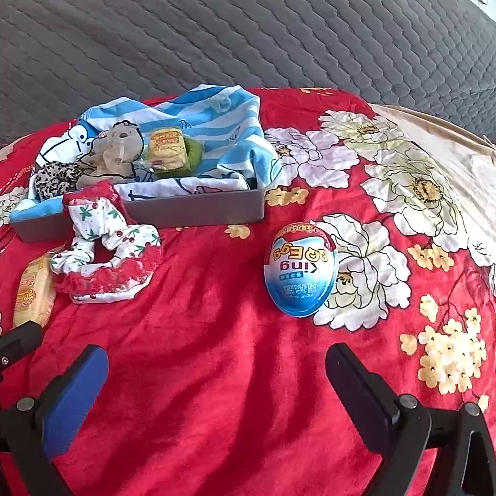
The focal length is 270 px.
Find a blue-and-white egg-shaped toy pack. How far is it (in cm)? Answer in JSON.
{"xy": [301, 268], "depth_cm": 16.0}
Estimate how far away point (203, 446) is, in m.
0.135
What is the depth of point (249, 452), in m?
0.129
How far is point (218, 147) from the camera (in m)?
0.304
